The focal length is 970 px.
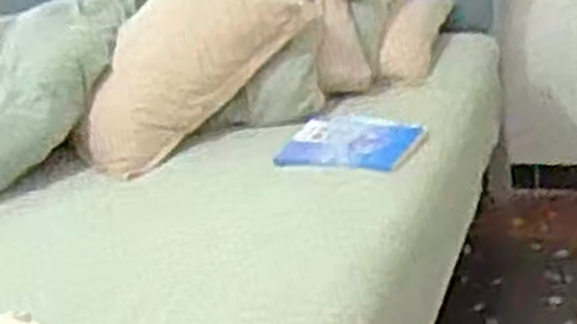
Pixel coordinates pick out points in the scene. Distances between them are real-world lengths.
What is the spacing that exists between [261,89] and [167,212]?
387mm

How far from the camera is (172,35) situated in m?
2.227

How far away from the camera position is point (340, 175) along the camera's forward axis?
79.68 inches

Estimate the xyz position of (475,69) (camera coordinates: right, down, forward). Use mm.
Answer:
(490, -245, 2608)

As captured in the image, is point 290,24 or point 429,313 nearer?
point 429,313

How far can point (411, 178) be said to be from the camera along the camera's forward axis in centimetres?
193.9

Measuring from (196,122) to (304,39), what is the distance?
0.317 m

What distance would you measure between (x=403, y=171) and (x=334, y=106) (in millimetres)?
354

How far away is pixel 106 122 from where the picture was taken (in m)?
2.197

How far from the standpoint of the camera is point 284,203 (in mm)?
2011

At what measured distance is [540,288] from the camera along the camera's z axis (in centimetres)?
232.7

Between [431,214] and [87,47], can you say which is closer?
[431,214]

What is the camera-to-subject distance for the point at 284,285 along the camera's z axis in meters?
1.766

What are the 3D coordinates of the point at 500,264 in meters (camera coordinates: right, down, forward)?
(0.498, 0.242, 2.349)

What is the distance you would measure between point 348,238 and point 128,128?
2.122 ft

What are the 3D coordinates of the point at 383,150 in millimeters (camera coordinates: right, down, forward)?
(196, -25, 2041)

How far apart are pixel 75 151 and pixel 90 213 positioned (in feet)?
0.639

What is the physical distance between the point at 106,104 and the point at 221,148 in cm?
28.2

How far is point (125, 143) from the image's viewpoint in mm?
2204

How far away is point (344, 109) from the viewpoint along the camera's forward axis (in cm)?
223.6

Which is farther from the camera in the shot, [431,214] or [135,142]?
[135,142]
